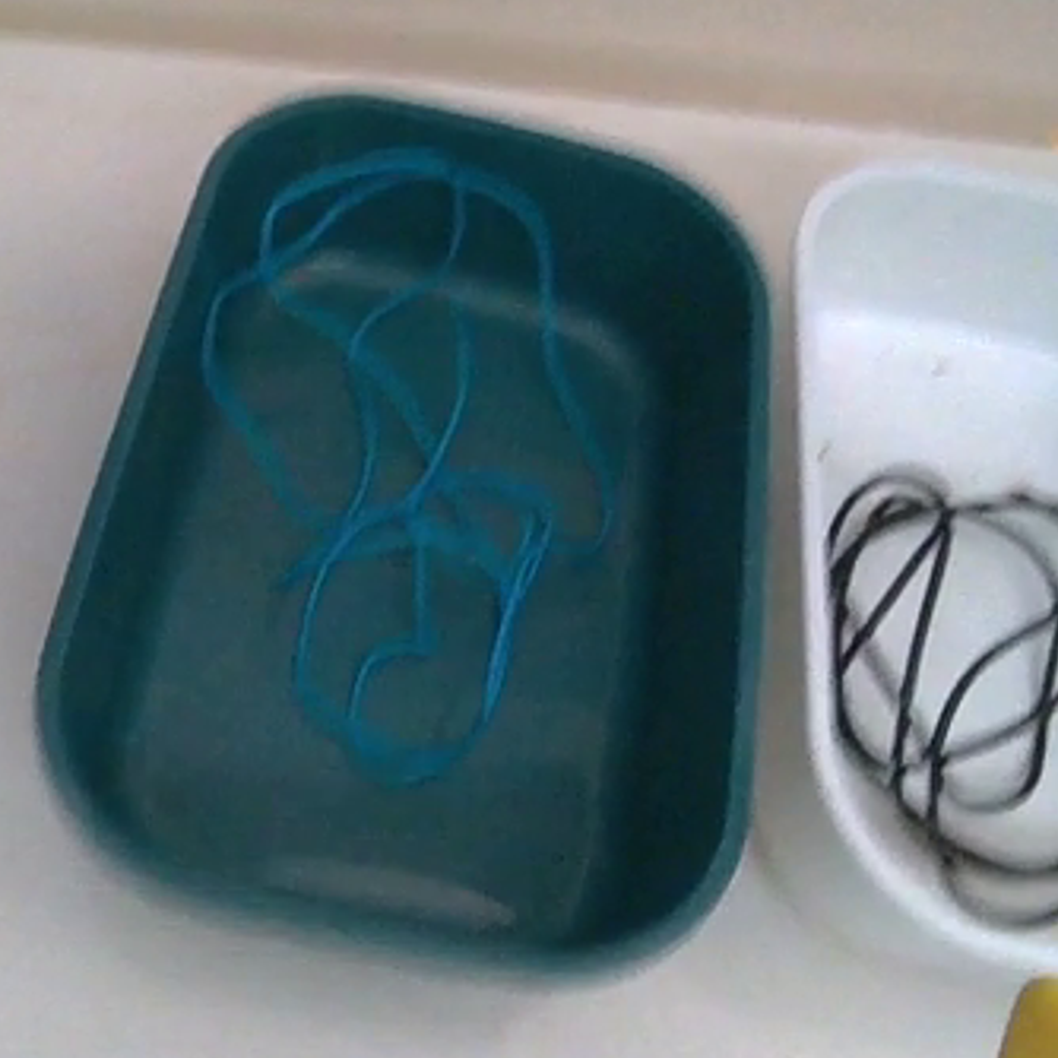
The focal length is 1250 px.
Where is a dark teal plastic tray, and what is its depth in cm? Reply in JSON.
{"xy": [584, 837], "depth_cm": 33.9}
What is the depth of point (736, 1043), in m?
0.324
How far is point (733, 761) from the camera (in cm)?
28.8
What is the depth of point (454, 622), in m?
0.364
